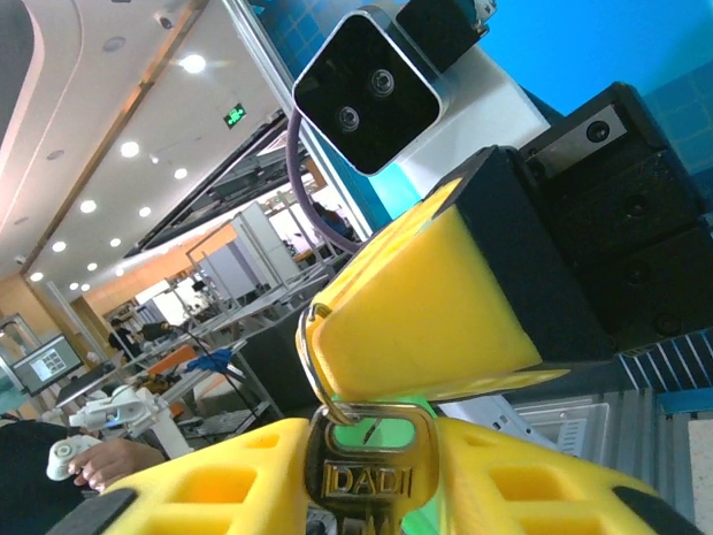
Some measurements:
[INFO] point x=192, y=70 observed depth: 340 cm
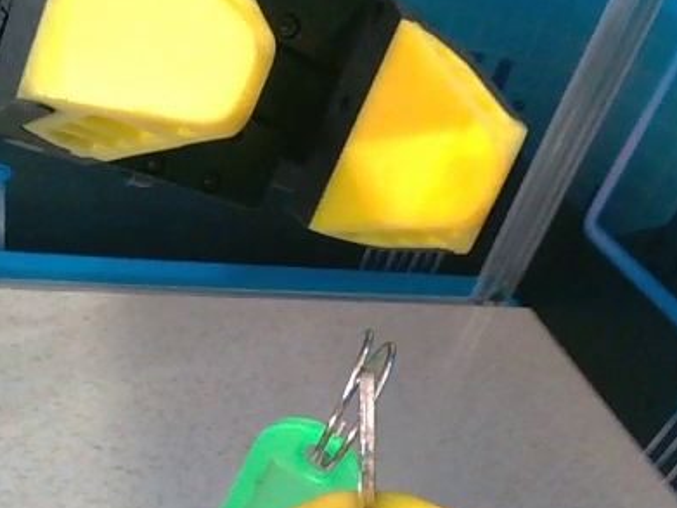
[INFO] point x=409, y=163 observed depth: 15 cm
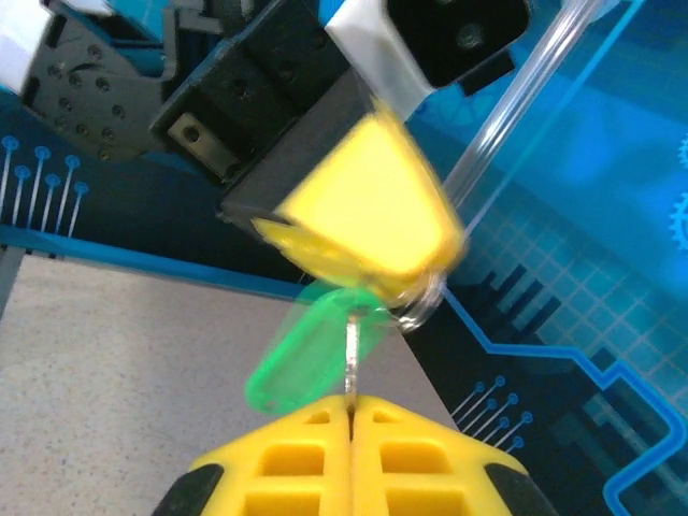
[INFO] the thin metal strip at pixel x=352, y=346 observed depth: 10 cm
